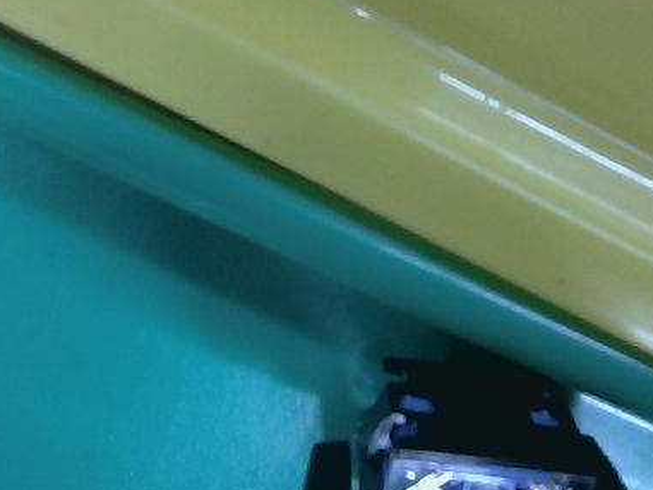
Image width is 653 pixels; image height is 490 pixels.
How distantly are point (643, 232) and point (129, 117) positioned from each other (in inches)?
2.98

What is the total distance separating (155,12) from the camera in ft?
0.358

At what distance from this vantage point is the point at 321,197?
0.115m

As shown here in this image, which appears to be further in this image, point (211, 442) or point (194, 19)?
point (211, 442)

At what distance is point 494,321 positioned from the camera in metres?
0.118

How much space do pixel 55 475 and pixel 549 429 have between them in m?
0.103

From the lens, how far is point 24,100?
0.384 feet

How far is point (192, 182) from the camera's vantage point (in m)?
0.117

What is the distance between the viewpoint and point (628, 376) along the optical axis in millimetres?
118

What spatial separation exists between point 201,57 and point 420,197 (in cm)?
3.6

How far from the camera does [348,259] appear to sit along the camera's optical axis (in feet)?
0.389

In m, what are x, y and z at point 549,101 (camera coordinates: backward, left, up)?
(-0.135, -0.039, 0.025)

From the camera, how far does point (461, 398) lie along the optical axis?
128 mm

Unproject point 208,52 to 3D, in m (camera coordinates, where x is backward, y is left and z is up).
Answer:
(-0.109, 0.016, 0.027)

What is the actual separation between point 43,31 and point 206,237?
50mm

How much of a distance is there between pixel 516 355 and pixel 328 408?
47 mm

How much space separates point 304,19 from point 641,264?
61mm

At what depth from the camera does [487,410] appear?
0.125 m

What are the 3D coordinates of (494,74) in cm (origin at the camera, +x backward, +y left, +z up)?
(-13.4, -2.9, 3.0)

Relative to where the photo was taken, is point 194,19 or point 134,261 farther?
point 134,261

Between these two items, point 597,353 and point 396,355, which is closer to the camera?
point 597,353
